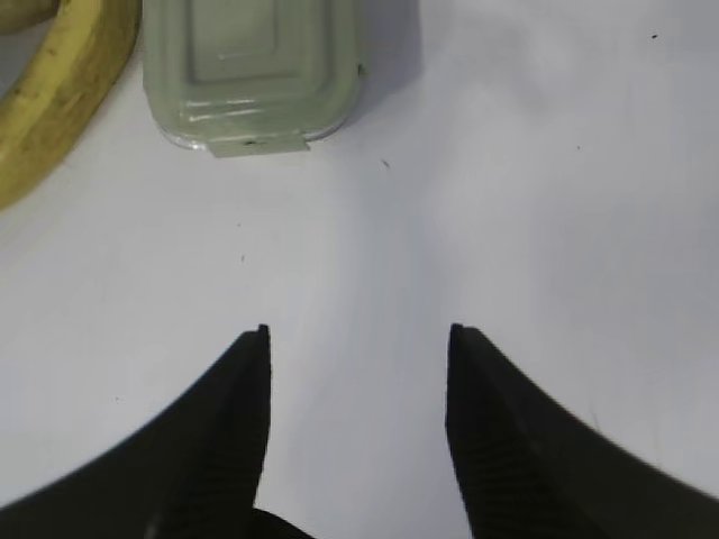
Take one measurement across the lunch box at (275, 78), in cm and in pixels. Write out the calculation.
True size: about 10.3 cm
Edge pixels: (143, 78), (362, 78)
Apparent size = 362 - 143 = 219 px
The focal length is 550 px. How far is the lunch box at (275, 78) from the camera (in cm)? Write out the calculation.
Distance = focal length * true size / apparent size = 550 * 10.3 / 219 = 25.9 cm
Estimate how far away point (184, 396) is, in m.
0.089
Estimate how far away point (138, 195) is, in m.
0.318
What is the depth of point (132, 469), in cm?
6.9
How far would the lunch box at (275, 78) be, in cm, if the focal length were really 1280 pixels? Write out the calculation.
Distance = focal length * true size / apparent size = 1280 * 10.3 / 219 = 60.2 cm
